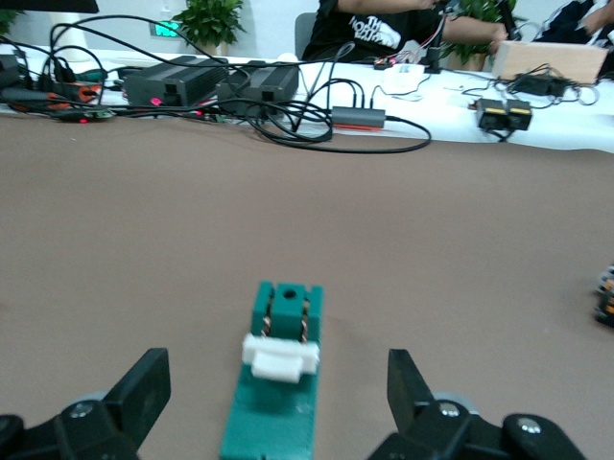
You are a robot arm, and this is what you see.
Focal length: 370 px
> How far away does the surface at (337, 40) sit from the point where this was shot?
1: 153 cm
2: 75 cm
1: 153 cm
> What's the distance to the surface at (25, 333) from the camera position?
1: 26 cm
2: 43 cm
1: 26 cm
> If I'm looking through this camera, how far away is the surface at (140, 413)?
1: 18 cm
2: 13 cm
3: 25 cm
2: 13 cm
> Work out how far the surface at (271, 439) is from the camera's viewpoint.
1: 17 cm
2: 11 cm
1: 17 cm
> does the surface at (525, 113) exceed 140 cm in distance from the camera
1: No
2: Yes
1: No
